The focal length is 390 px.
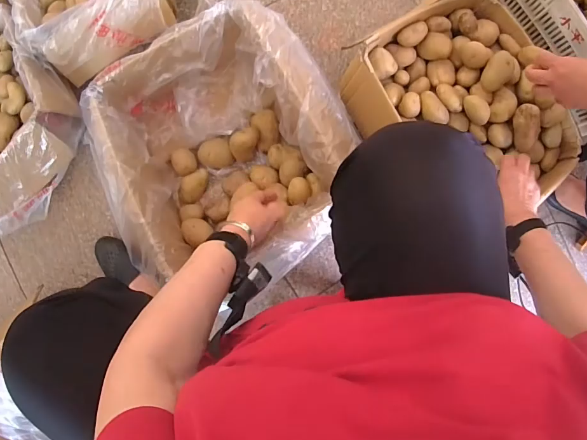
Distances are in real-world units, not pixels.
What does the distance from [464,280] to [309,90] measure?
383mm

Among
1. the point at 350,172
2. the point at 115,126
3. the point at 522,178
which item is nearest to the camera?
the point at 350,172

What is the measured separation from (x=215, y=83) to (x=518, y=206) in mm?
622

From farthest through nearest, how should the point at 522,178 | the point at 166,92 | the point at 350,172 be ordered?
1. the point at 166,92
2. the point at 522,178
3. the point at 350,172

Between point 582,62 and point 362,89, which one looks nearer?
point 582,62

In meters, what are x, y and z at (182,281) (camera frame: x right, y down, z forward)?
(-0.117, 0.066, 0.397)

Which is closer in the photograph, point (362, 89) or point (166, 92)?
point (362, 89)

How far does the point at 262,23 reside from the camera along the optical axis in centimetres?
59.2

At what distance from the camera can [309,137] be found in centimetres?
59.1

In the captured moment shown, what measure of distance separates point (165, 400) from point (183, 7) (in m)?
0.891

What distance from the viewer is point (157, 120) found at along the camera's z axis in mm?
731

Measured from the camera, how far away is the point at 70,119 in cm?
69.2

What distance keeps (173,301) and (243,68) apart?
48.0 centimetres

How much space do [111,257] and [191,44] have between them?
457 mm

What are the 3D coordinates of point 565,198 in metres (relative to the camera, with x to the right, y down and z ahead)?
(0.634, -0.041, 0.750)

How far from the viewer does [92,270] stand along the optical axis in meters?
0.803

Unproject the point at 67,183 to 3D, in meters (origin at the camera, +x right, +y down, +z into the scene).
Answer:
(-0.534, -0.078, 0.808)

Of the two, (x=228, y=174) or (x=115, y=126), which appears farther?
(x=228, y=174)

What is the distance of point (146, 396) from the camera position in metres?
0.280

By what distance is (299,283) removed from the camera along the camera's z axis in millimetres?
796

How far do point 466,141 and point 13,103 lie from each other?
2.730 feet

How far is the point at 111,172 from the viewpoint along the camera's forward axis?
0.611 m

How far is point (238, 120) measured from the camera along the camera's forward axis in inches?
28.90
